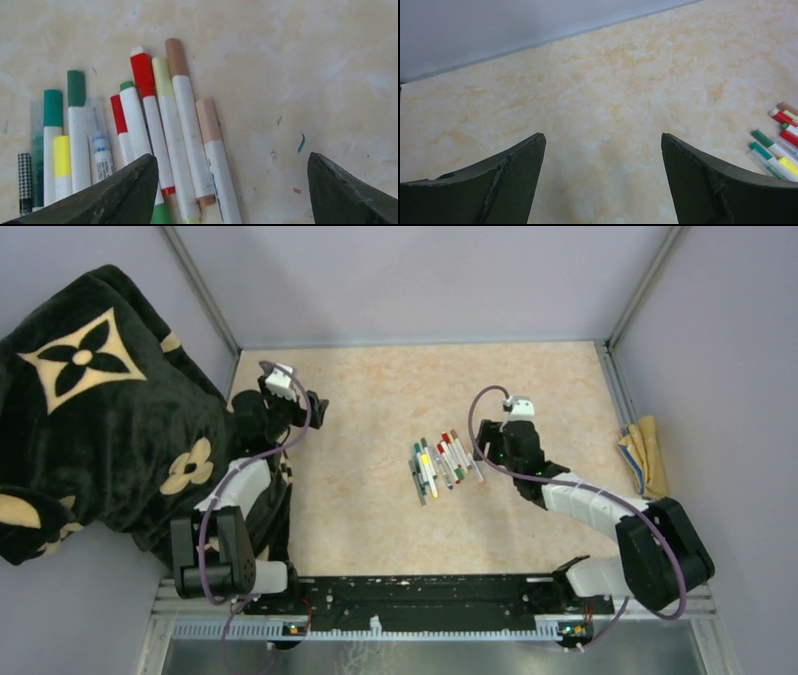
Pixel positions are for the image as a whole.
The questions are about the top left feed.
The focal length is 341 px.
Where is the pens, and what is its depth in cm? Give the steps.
Pixel: (176, 129)
Endpoints: (156, 56), (191, 219)
Span in pixels = √((191 - 156)² + (219 - 56)²) = 167 px
True span ≈ 11.9 cm
Distance = focal length · true span / span in pixels = 341 · 11.9 / 167 = 24.3 cm
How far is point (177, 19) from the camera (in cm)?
26.2
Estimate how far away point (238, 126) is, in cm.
23.7
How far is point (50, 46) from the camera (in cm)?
28.3
